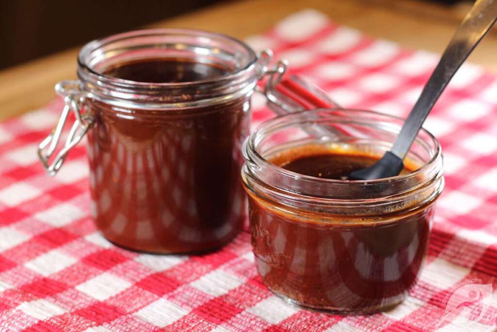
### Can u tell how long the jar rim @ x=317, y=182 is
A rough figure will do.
around 9 cm

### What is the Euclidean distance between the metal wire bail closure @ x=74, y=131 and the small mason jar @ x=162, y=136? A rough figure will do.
around 5 cm

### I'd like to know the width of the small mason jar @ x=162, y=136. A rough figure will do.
around 10 cm

